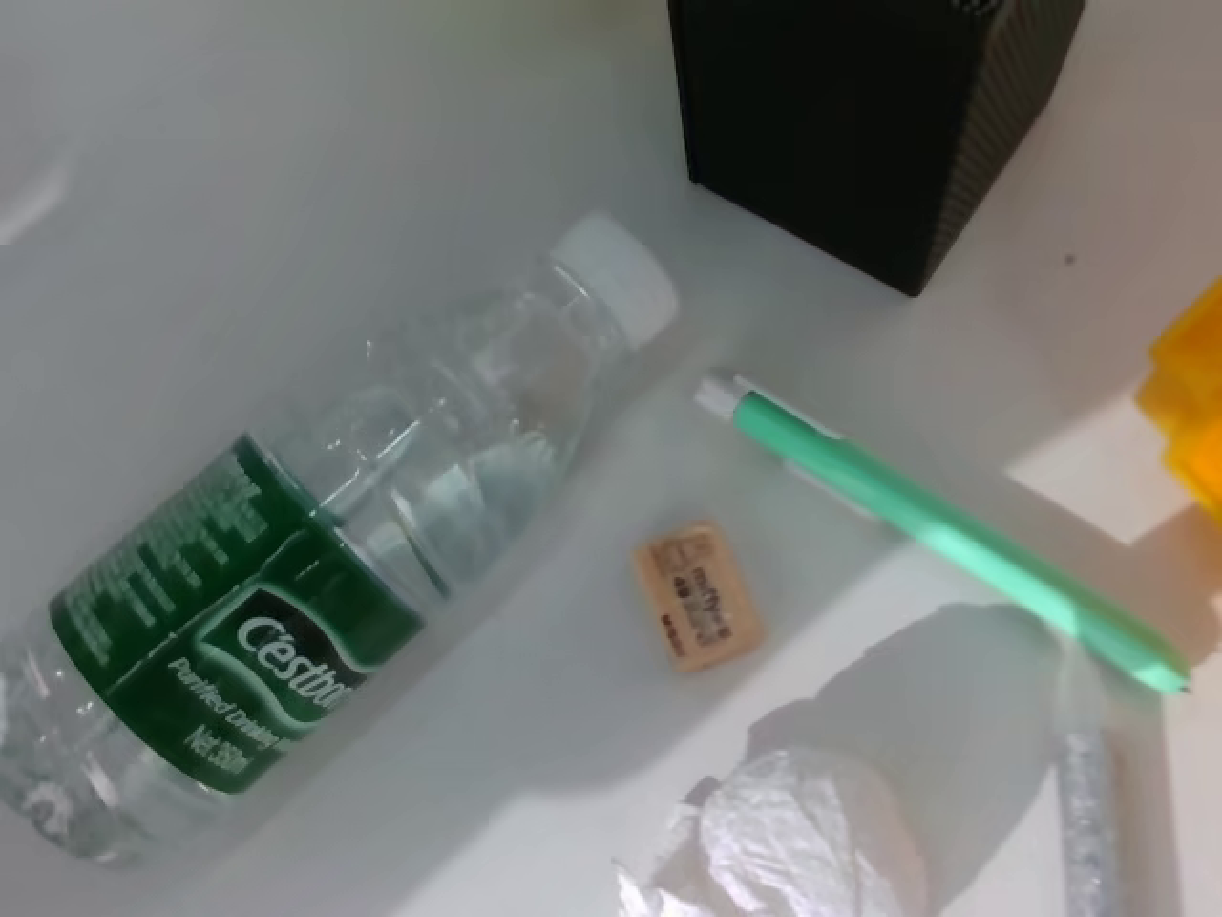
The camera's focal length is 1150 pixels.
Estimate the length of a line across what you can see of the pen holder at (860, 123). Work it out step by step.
Physical size ≈ 8.5 cm
Opposite edges: (686, 147), (1016, 147)
Size in pixels = 1016 - 686 = 330 px
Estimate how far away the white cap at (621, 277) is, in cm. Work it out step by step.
Physical size ≈ 3.3 cm
Opposite edges: (576, 226), (665, 326)
Size in pixels = √((665 - 576)² + (326 - 226)²) = 134 px
Distance from the camera = focal length · physical size / size in pixels = 1150 · 3.3 / 134 = 28.3 cm
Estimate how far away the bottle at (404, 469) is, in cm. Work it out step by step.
Physical size ≈ 18.5 cm
Opposite edges: (18, 808), (648, 255)
Size in pixels = √((648 - 18)² + (808 - 255)²) = 838 px
Distance from the camera = focal length · physical size / size in pixels = 1150 · 18.5 / 838 = 25.4 cm
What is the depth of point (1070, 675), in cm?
27.3
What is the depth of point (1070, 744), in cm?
26.7
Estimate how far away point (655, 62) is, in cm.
34.2
